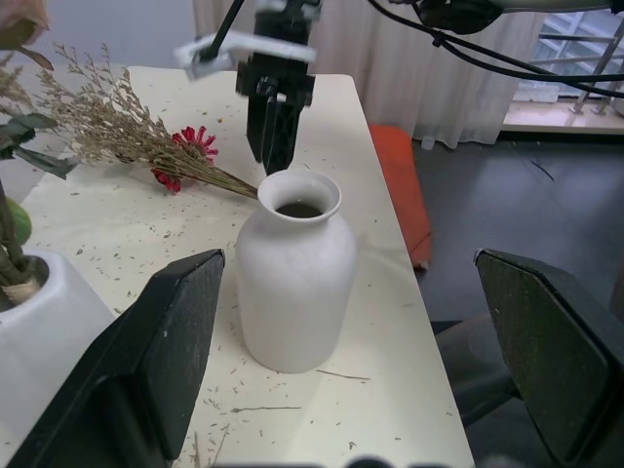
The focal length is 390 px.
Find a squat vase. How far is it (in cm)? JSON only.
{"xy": [292, 273], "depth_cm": 21.1}
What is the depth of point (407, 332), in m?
0.302
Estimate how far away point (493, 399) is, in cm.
44.0
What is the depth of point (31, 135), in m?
0.165
